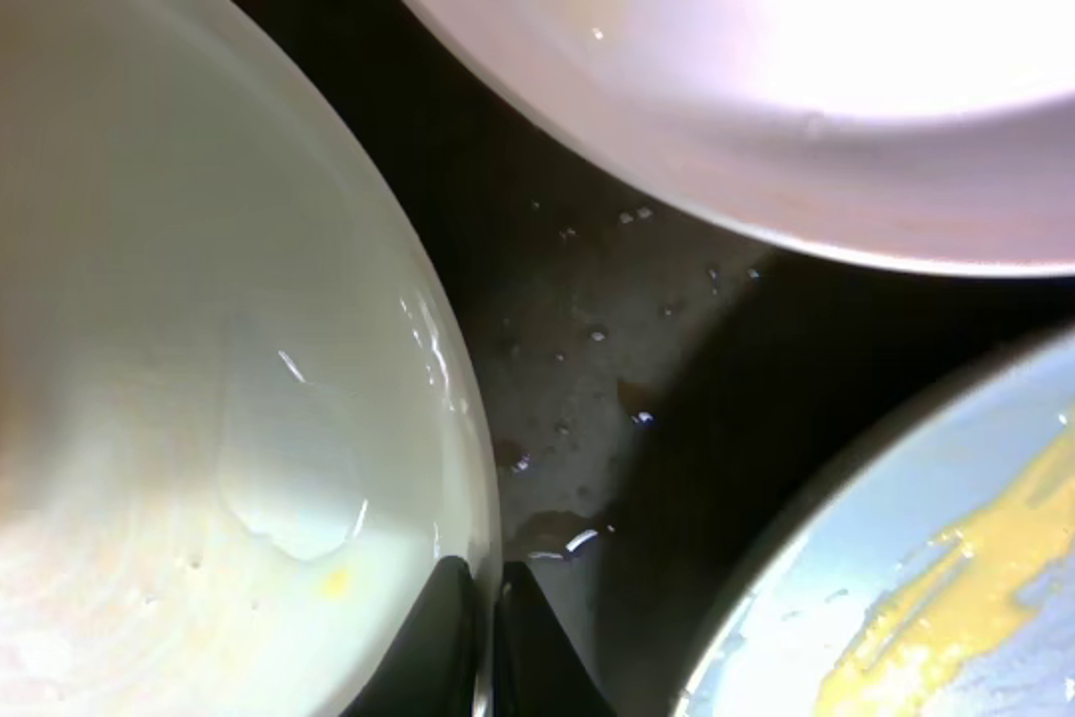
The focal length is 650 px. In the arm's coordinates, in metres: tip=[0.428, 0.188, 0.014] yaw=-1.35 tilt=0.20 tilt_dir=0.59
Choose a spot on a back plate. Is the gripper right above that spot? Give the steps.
Back plate: pixel (809, 120)
Spot straight below the gripper: (489, 540)
Error right in the picture ≈ 0.044 m
Error up in the picture ≈ 0.067 m
Picture right, in the arm's axes = (cos(yaw), sin(yaw)) = (cos(-1.35), sin(-1.35)) = (0.219, -0.976)
Picture up, in the arm's axes = (-sin(yaw), cos(yaw)) = (0.976, 0.219)
Move = error right × picture right + error up × picture up = 0.044 × (0.219, -0.976) + 0.067 × (0.976, 0.219) = (0.075, -0.028) m
Goal = tip + move = (0.428, 0.188) + (0.075, -0.028) = (0.503, 0.160) m
Distance to move = √(0.075² + (-0.028)²) = 0.080 m
Lined up (within 0.02 m)? 0.080 ≥ 0.02, so no
